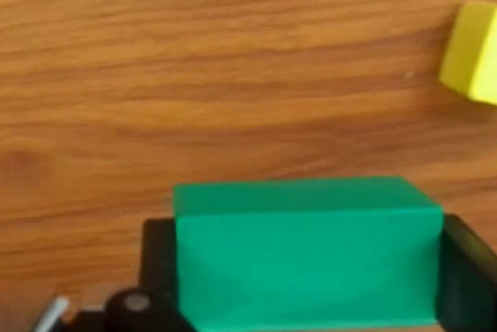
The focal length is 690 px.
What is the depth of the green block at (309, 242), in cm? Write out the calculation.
Actual size ≈ 3.7 cm
Edge pixels: (307, 180), (313, 329)
Apparent size = √((313 - 307)² + (329 - 180)²) = 149 px
Depth = focal length · actual size / apparent size = 690 · 3.7 / 149 = 17.1 cm
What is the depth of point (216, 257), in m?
0.16
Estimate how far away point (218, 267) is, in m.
0.16
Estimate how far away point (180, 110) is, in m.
0.25
